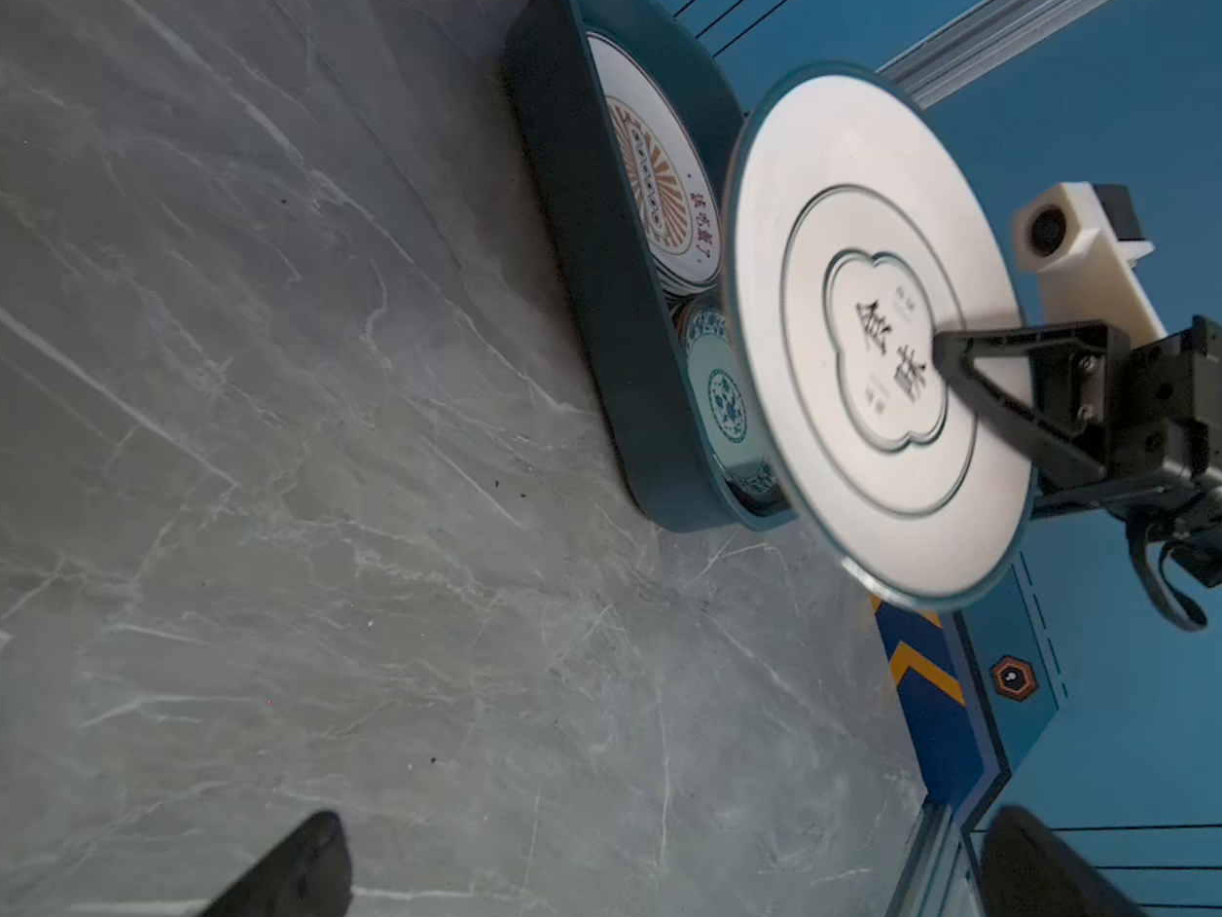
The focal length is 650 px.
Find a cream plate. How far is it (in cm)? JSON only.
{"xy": [670, 186], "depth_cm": 49.9}
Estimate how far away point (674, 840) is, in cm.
35.4
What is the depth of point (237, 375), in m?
0.233
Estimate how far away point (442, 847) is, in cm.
24.8
